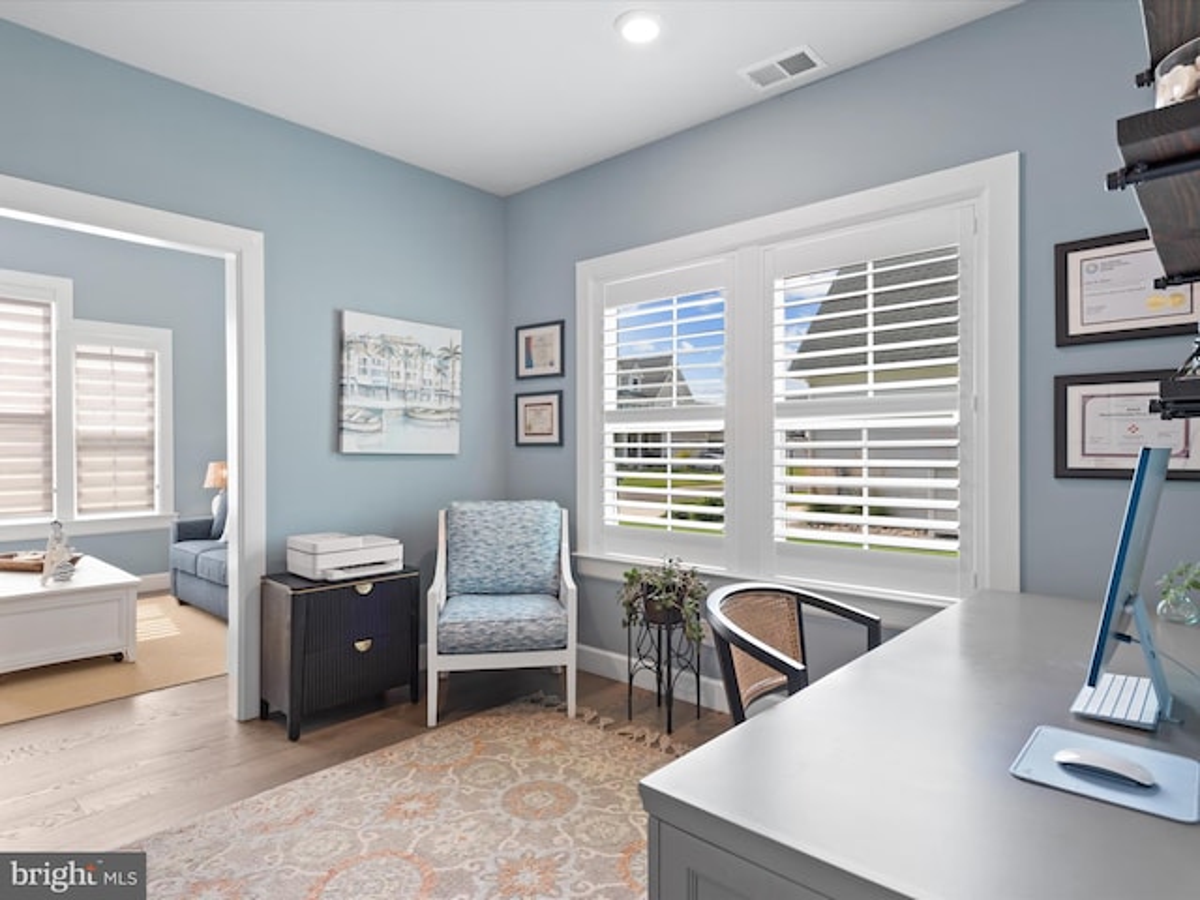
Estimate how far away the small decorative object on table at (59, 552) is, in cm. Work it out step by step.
Edge pixels: (58, 520), (51, 584)
Actual size ~ 37.0 cm
Size in pixels = sqrt((58 - 51)**2 + (584 - 520)**2) = 64 px
Focal length ~ 700 px
Depth = focal length * actual size / size in pixels = 700 * 37.0 / 64 = 404.7 cm
